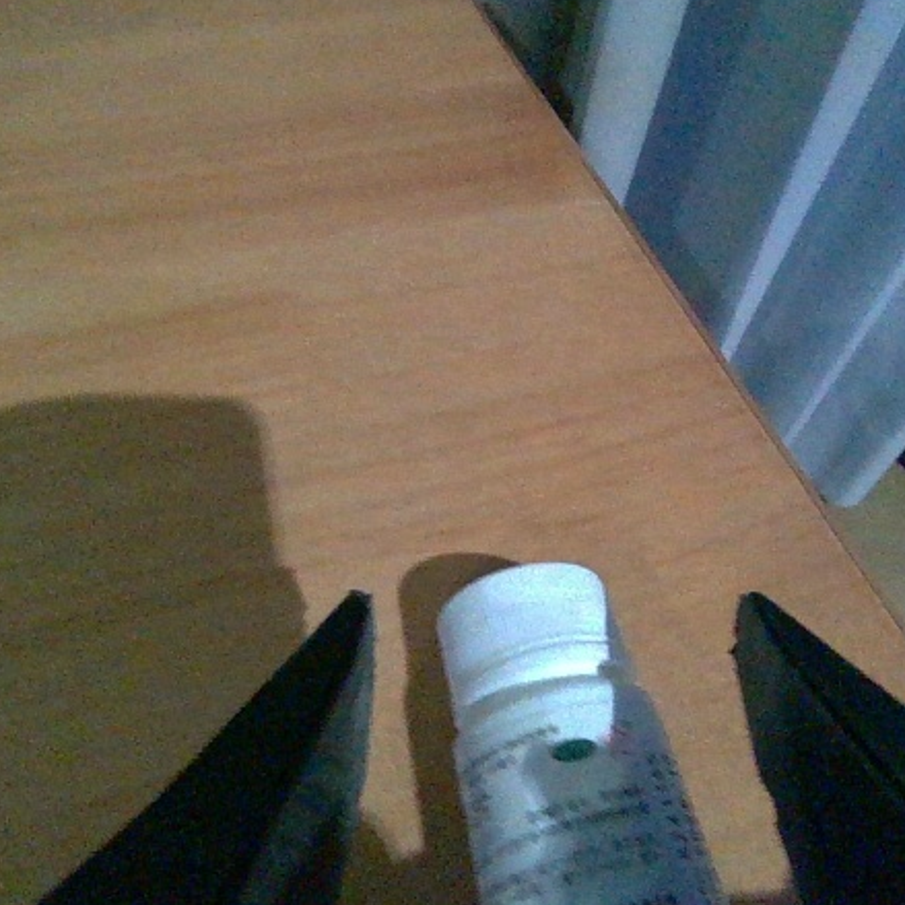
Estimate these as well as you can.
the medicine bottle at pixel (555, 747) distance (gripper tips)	0.7 inches.
